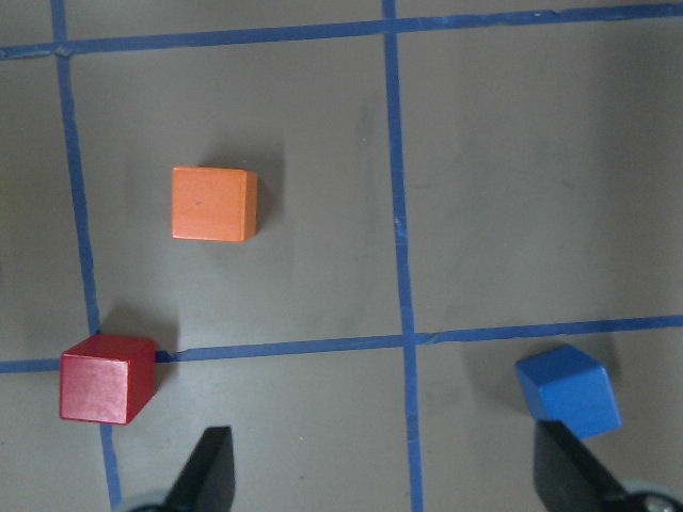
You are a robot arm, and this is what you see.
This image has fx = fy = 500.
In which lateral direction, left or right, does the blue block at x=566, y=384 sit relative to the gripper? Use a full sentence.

To reach the blue block at x=566, y=384, the hand has to go right.

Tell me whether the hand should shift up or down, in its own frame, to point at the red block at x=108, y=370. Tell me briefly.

Shift down.

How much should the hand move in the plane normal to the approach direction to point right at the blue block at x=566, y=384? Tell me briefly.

You'd move 14.3cm to the right and 5.1cm down.

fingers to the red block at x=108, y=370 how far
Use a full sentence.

The gap between the jaw tips and the red block at x=108, y=370 is about 25.4cm.

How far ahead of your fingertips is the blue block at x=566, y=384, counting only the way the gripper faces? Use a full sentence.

The gripper's remaining advance to be level with the blue block at x=566, y=384 is 18.5cm.

